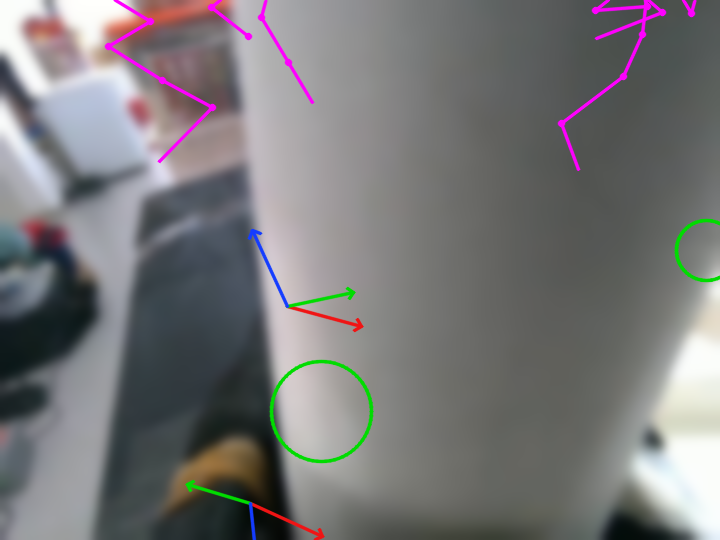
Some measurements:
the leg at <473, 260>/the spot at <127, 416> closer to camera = The leg at <473, 260>
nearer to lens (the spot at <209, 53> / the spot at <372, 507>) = The spot at <372, 507>
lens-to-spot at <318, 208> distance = 52 mm
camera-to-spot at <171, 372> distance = 362 mm
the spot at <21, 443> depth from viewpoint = 1174 mm
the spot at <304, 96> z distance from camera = 49 mm
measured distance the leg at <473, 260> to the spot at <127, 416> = 359 mm
